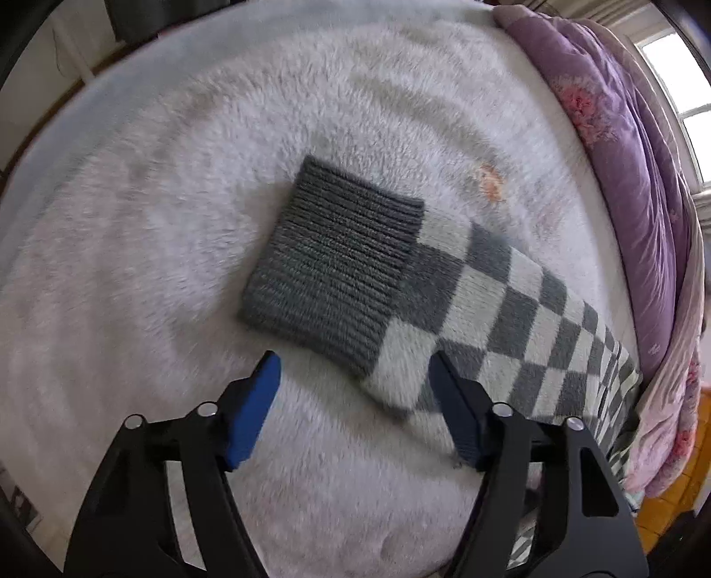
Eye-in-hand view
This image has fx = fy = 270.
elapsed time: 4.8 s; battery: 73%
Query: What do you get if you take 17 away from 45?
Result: Taking 17 away from 45 leaves 28.
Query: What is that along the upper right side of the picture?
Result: Bunched purple fabric with pink floral patches
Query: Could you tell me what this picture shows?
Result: A two-fingered black gripper is held above a checked knitted item with a ribbed grey end, lying on a fluffy pale surface with purple fabric off to the right.
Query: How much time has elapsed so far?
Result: The elapsed time is 4.8 seconds.
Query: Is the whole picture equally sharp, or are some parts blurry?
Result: The middle is fairly clear, but the left side and edges look softer and blurrier.
Query: Set the gripper width for the ribbed grey cuff at (333, 261): how wide is it in cm?
Result: Approximately 8.8 cm.
